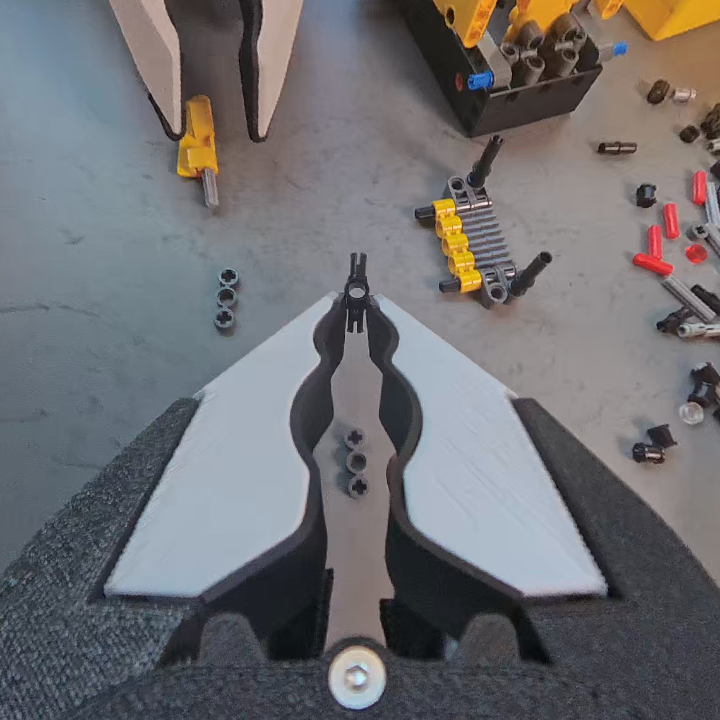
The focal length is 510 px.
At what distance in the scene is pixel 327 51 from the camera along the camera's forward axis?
0.223 metres

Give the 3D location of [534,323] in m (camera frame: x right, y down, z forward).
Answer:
(0.068, -0.015, 0.198)

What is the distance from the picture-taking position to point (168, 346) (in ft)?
0.575

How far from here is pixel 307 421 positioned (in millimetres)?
97

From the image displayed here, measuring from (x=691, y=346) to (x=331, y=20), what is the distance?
211 mm

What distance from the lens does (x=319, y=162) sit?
0.206 m

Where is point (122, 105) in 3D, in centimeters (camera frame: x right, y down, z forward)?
(-9.4, -10.2, 20.1)

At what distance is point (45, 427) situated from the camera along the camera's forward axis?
162mm

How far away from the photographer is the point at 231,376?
0.101 m

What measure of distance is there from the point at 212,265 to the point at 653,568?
0.536ft

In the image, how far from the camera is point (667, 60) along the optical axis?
0.251 m

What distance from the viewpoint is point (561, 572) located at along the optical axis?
66 mm

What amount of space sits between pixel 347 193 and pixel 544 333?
0.096 metres

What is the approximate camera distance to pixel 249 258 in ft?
0.621

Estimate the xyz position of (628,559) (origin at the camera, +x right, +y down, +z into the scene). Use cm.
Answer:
(3.6, 2.6, 6.8)
